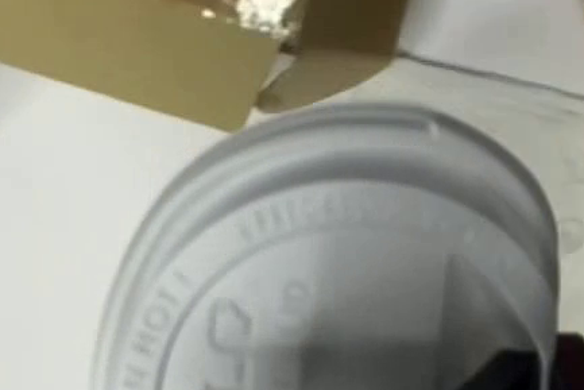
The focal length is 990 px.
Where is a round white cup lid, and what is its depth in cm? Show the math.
Position in the image: (335, 265)
Edges: (106, 318), (554, 232)
Span in pixels = √((554 - 106)² + (318 - 232)²) = 456 px
Actual span ≈ 7.9 cm
Depth = focal length · actual span / span in pixels = 990 · 7.9 / 456 = 17.2 cm
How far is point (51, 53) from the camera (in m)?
0.314
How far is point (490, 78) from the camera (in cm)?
34.6
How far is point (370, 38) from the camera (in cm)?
30.2
